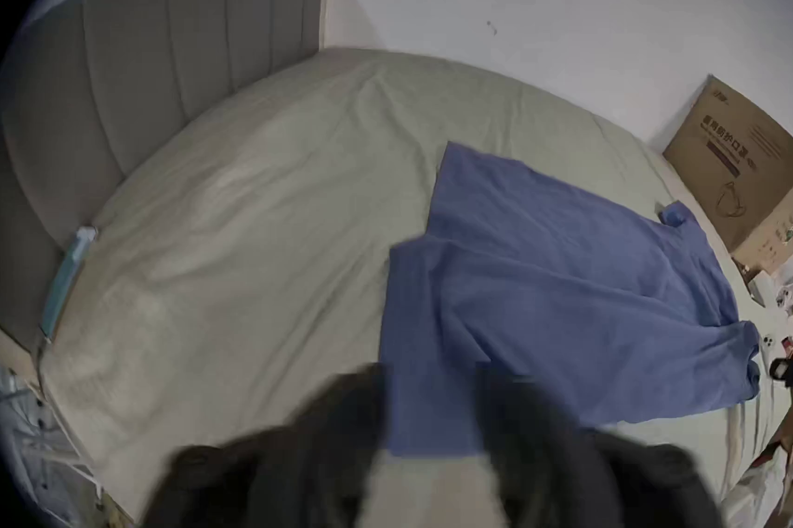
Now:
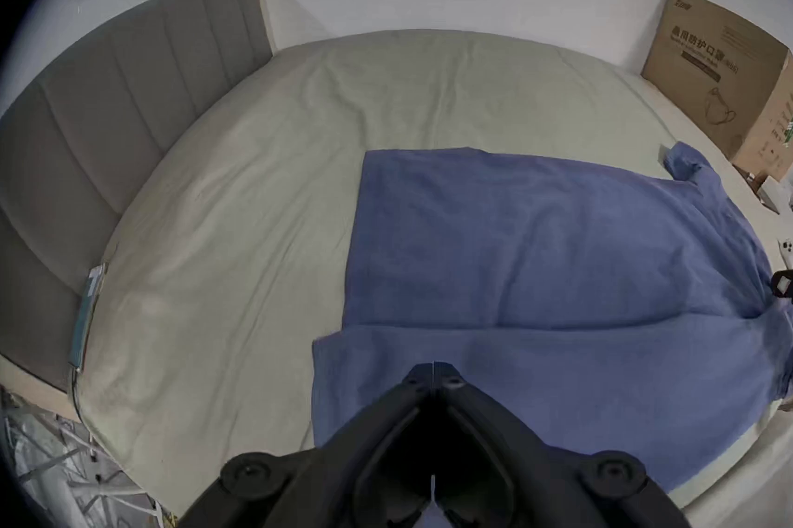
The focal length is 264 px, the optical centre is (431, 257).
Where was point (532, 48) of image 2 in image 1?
[572, 112]
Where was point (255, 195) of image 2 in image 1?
[296, 212]
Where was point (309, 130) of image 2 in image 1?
[361, 151]
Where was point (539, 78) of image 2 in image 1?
[580, 149]
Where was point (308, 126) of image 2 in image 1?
[360, 146]
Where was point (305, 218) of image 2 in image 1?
[357, 259]
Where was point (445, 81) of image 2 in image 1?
[498, 134]
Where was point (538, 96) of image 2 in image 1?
[580, 170]
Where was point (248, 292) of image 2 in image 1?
[283, 331]
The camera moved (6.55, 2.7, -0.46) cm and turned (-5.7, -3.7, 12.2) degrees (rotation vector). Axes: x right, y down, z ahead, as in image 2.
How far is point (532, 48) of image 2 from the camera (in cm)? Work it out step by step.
Match in image 1: (572, 112)
Lens distortion: too large to triangulate
Estimated depth ≈ 60.3 cm
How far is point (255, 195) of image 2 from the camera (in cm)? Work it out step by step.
Match in image 1: (296, 212)
Lens distortion: too large to triangulate
Estimated depth ≈ 23.7 cm
